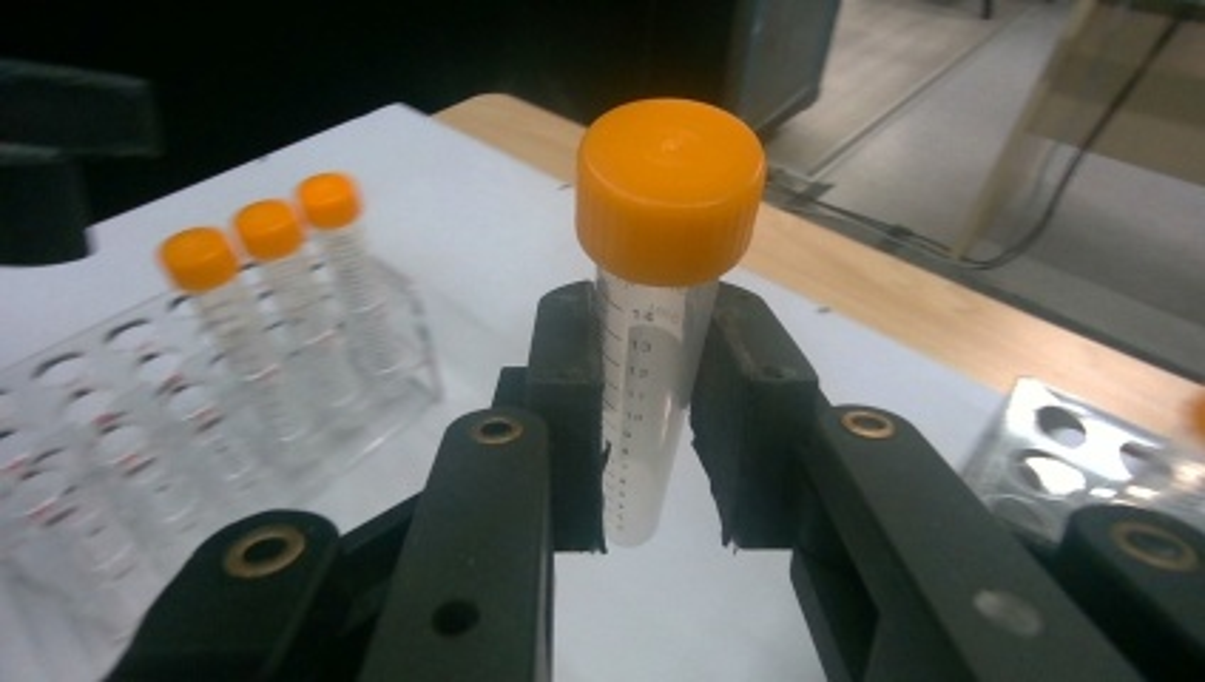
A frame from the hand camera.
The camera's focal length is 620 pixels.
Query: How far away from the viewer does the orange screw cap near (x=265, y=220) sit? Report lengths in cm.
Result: I'd estimate 20.2 cm.
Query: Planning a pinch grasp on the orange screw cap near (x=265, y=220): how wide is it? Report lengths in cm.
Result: About 1.9 cm, judging by the image.
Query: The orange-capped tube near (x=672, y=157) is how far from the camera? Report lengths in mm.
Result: It's roughly 62 mm from the lens.
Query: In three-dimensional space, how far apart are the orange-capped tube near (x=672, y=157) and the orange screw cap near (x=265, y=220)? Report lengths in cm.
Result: ~18.4 cm
